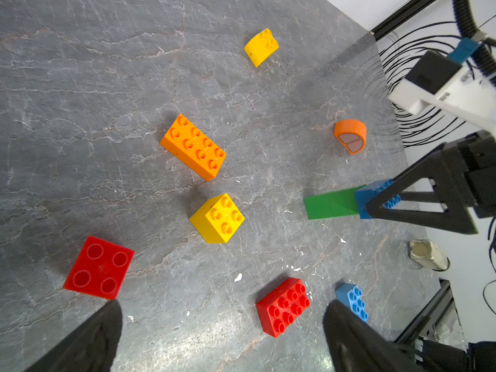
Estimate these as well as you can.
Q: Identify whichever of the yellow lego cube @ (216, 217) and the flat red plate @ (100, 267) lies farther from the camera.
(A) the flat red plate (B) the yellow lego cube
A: B
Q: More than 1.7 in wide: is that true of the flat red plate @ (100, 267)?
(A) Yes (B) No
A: B
